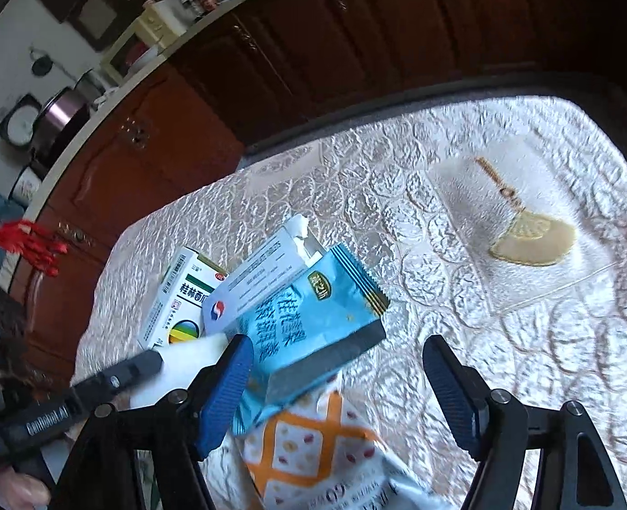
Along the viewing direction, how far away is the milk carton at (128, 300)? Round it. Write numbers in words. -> not in this picture
Can you see the orange-and-white wrapper? -> yes
